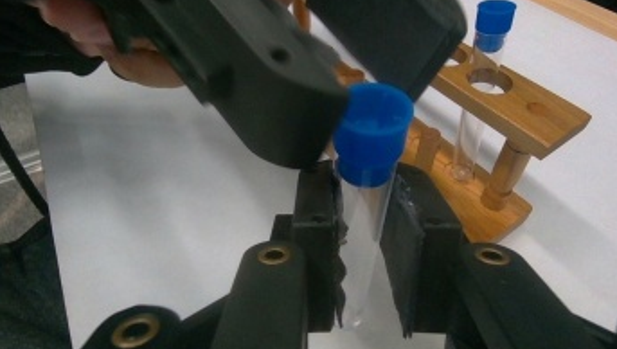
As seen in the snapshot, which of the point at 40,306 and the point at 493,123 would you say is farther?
the point at 40,306

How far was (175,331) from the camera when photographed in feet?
0.185

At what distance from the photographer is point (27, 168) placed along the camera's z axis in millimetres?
1164

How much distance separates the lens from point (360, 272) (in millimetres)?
88

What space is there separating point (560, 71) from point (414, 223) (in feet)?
1.144

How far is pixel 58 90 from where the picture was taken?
0.347m

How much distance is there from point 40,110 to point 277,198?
8.88 inches

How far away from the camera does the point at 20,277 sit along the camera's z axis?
28.2cm

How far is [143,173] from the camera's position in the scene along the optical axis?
27.8 centimetres

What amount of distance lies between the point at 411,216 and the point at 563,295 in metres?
0.184

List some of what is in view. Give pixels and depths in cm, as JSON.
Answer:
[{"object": "wooden rack", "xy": [524, 116], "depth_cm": 17.6}]

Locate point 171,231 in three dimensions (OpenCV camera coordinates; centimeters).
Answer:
(-8.5, 3.5, 24.5)

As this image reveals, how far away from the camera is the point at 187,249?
0.773ft

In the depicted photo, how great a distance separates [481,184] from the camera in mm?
239

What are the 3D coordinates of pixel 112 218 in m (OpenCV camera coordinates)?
(-0.125, 0.028, 0.254)

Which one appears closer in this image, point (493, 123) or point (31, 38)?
point (493, 123)

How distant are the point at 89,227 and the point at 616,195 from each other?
0.341m

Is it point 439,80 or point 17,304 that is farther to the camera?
point 17,304
